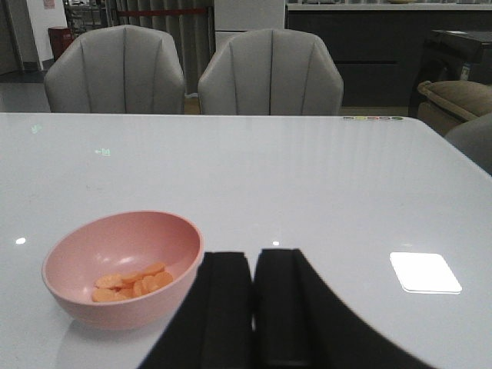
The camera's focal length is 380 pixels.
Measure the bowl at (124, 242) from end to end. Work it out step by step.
Physical span ≈ 12.9 cm
Edge pixels: (55, 299), (201, 238)
Span in pixels = √((201 − 55)² + (299 − 238)²) = 158 px
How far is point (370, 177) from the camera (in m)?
0.605
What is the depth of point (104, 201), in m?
0.537
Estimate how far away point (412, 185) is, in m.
0.577
